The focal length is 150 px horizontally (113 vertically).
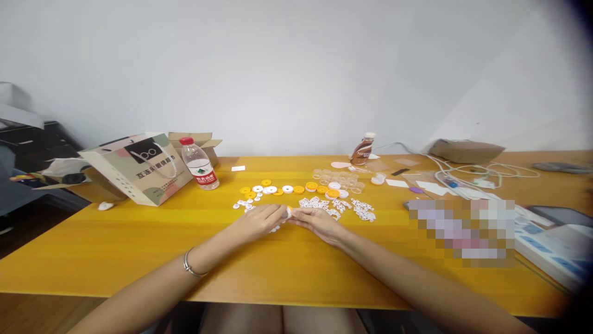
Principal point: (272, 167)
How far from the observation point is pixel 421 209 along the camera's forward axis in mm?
368

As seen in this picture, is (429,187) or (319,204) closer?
(319,204)

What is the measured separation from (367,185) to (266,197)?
1.098 feet

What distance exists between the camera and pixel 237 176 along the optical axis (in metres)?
0.56

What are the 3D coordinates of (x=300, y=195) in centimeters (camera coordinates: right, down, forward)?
(8.4, 11.3, 44.3)

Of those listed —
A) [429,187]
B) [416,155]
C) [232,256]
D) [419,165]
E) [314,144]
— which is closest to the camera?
[232,256]

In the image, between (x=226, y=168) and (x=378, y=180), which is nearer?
(x=378, y=180)

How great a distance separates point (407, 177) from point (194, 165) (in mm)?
694

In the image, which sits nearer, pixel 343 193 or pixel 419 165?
pixel 343 193

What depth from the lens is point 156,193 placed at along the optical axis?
420mm

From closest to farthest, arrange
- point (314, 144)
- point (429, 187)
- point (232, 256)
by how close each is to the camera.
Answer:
point (232, 256) → point (429, 187) → point (314, 144)

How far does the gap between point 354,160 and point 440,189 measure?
10.49 inches

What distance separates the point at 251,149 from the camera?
1377mm

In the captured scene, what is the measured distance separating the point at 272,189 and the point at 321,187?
156 mm

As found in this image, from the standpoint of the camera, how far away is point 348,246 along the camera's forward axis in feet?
0.83

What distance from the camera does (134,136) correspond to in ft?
1.34

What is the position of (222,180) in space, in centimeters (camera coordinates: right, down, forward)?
(-18.6, 6.5, 53.8)

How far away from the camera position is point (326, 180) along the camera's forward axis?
501 millimetres

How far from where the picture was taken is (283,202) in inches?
16.59

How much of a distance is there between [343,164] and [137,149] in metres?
0.65

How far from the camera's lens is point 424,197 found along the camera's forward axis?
0.42 m

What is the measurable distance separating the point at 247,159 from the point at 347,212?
47.4cm

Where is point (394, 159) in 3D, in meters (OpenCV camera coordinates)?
(0.521, -0.048, 0.625)
